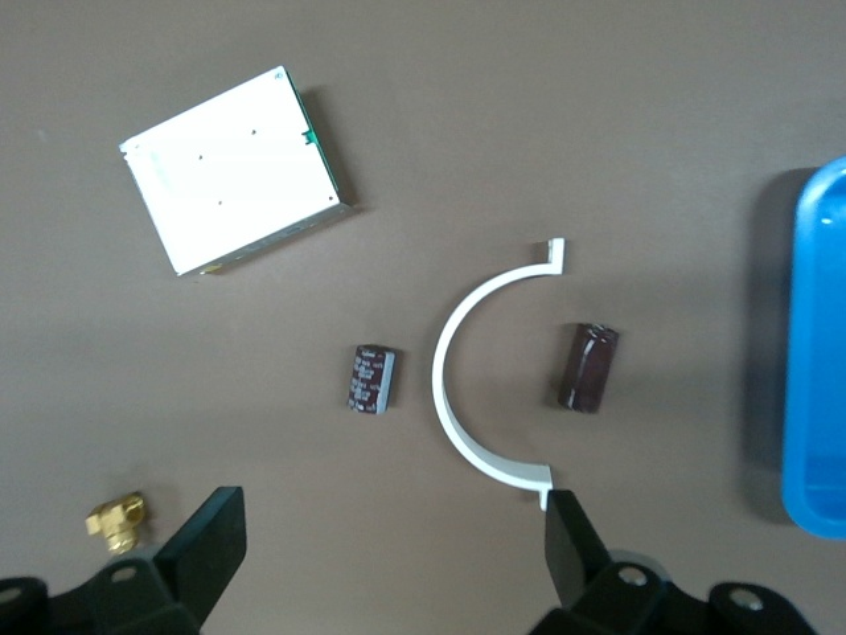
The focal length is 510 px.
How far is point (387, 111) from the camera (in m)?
0.375
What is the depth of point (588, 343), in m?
0.358
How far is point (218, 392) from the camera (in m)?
0.413
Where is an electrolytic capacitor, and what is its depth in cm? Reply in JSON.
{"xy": [370, 379], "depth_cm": 37.3}
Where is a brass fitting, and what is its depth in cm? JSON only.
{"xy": [116, 520], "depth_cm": 41.0}
